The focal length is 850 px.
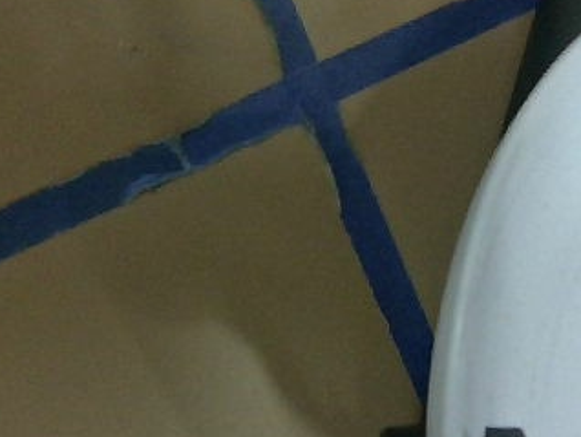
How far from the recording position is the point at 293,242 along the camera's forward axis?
20.5 cm

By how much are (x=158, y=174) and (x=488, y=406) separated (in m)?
0.088

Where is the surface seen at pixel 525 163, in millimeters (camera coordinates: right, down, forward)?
(48, -11, 169)

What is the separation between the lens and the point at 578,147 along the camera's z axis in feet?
0.588

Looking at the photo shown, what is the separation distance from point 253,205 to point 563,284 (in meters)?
0.074

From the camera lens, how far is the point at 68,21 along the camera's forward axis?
189 millimetres

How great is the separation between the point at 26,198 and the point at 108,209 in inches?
0.67

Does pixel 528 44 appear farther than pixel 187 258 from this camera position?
Yes

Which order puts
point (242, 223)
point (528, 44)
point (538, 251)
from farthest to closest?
point (528, 44), point (242, 223), point (538, 251)

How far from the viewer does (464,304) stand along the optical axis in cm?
15.2

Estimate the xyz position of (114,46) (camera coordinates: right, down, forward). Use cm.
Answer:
(-3.9, -3.8, 19.2)

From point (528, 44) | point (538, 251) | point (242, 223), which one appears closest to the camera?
point (538, 251)

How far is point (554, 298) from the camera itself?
0.186 m

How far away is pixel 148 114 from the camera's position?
0.195m

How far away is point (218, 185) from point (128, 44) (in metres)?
0.037

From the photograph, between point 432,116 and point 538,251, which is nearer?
point 538,251

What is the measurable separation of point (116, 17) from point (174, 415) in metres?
0.091

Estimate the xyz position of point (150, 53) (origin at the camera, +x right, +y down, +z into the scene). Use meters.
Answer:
(-0.031, -0.037, 0.194)

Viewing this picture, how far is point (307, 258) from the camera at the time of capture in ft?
0.679

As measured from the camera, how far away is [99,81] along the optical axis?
192mm

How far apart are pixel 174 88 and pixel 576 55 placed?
9.0 centimetres

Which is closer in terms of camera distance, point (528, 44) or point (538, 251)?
point (538, 251)

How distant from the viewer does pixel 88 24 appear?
190 mm
